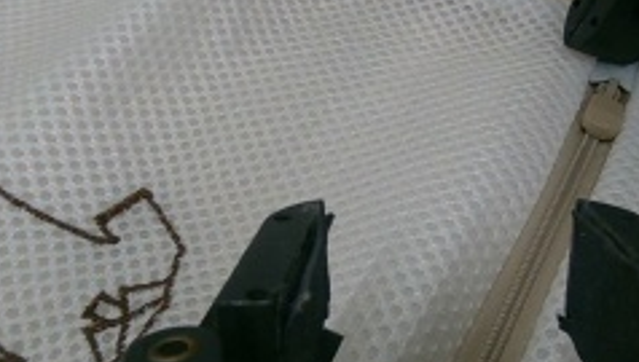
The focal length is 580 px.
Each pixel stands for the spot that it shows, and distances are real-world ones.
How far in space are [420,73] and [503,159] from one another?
39 millimetres

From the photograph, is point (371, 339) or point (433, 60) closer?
point (371, 339)

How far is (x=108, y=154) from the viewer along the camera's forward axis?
161 millimetres

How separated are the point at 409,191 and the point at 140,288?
68 millimetres

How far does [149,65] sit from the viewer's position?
176 mm

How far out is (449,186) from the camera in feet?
0.485

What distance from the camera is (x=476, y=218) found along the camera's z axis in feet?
0.467

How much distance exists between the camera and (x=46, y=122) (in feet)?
0.544

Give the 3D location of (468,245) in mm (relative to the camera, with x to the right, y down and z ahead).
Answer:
(37, 16, 139)

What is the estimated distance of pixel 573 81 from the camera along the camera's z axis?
6.44 inches

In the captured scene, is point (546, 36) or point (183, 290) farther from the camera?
point (546, 36)

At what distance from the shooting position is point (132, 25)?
0.595 ft

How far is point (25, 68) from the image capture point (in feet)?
0.594

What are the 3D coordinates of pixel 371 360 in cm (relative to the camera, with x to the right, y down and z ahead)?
(1.2, 3.9, 12.5)

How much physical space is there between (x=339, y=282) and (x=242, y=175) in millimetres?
40

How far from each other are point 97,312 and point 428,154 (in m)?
0.088

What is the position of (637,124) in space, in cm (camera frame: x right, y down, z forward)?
(8.9, -1.6, 15.3)

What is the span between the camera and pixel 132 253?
0.145 m

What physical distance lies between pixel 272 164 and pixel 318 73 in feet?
0.115
